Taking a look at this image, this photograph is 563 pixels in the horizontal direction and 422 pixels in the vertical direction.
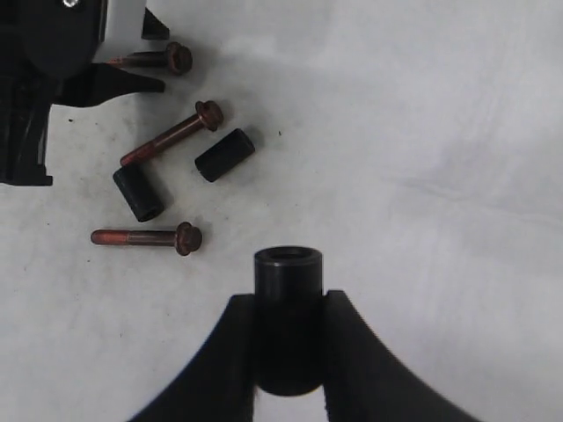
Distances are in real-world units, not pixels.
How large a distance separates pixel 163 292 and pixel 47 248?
90mm

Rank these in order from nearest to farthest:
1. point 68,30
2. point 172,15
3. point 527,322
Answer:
point 68,30, point 527,322, point 172,15

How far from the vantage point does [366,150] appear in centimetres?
25.2

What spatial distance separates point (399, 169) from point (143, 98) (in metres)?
0.17

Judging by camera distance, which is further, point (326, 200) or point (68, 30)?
point (326, 200)

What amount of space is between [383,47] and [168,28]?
0.455ft

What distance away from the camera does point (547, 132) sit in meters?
0.23

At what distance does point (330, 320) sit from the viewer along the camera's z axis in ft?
0.32

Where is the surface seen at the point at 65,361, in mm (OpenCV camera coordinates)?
(-146, 112, 288)

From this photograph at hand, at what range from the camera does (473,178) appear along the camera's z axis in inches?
9.38

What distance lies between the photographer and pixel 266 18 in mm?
269

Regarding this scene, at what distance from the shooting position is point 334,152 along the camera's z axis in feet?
0.84

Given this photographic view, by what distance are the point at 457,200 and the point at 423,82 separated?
7.0 cm

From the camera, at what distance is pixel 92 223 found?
0.29 meters

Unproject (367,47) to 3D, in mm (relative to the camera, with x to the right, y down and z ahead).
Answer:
(48, -85, 255)

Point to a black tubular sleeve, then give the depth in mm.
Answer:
(288, 273), 102 mm

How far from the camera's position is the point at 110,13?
0.16 meters

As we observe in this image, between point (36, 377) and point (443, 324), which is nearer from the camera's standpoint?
point (443, 324)
